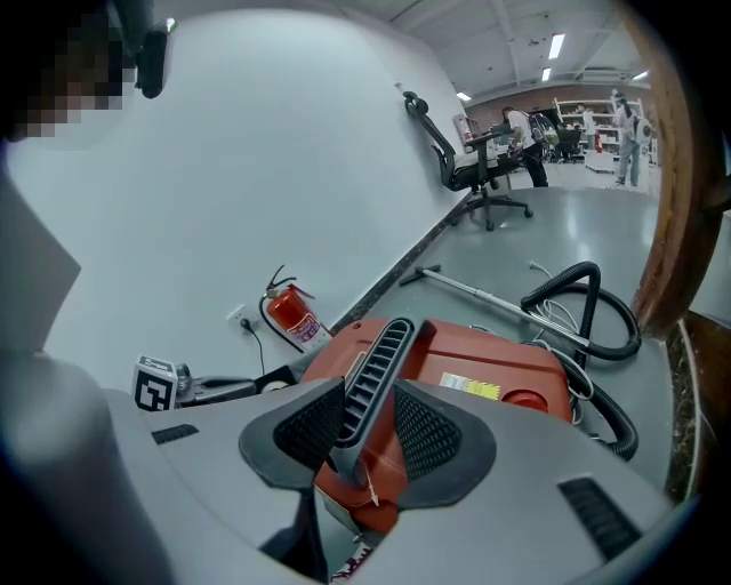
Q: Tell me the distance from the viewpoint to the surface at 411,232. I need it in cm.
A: 112.8 cm
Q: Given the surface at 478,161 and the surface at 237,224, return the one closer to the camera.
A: The surface at 237,224
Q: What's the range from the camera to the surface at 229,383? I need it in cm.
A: 23.5 cm
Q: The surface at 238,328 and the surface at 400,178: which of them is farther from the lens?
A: The surface at 400,178
